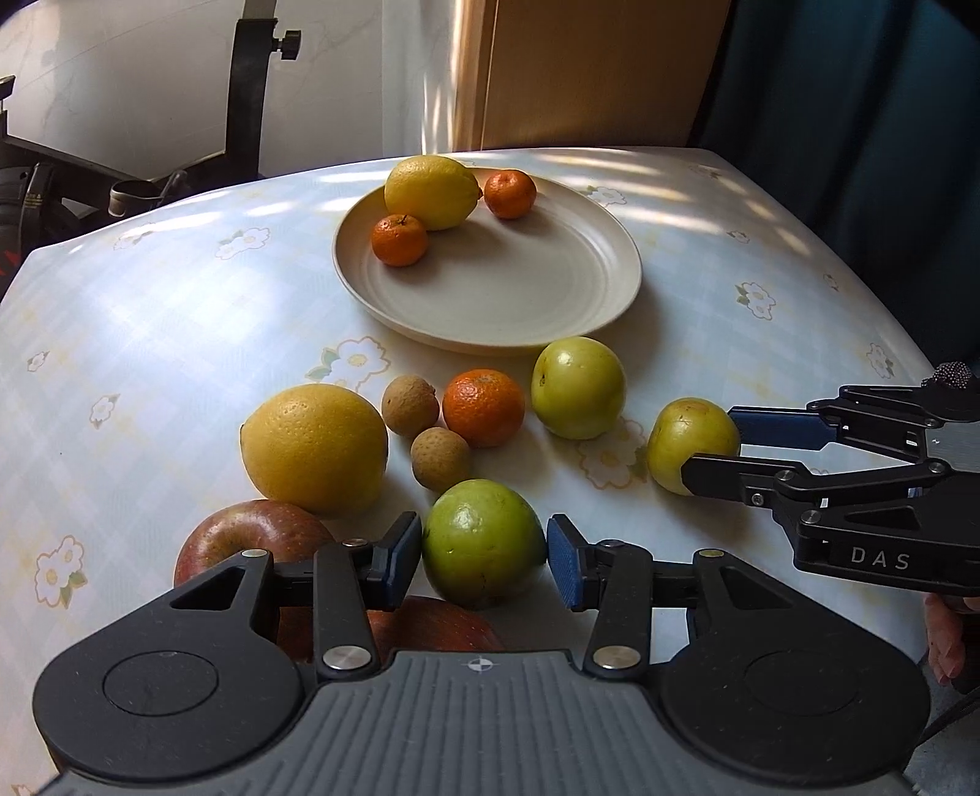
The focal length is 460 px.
**Question:** On the horizontal interval spanning the centers of the lemon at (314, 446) and the green apple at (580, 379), which end, left or right, is the lemon at?
**Answer:** left

**Question:** If the arm must grab whichever item is horizontally nearer the left edge of the image, which does it take, the lemon or the green apple?
**Answer:** the lemon

